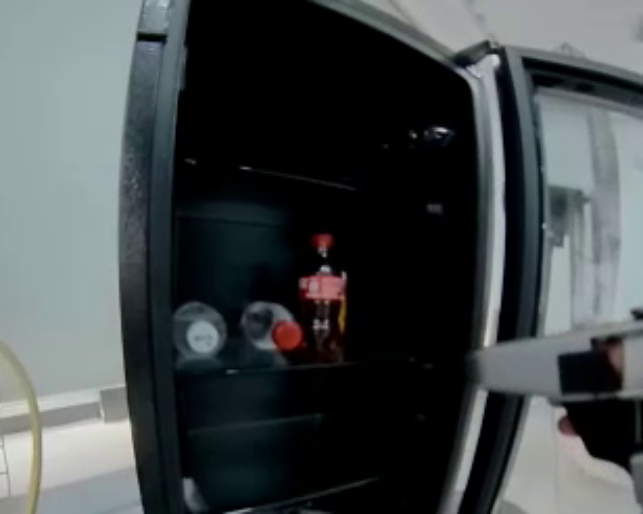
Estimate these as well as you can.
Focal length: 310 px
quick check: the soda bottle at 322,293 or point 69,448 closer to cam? the soda bottle at 322,293
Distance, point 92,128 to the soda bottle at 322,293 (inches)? approx. 29.2 inches
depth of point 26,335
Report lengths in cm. approx. 53.6 centimeters
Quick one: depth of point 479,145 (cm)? approx. 36.9 centimeters
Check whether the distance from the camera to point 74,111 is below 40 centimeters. no
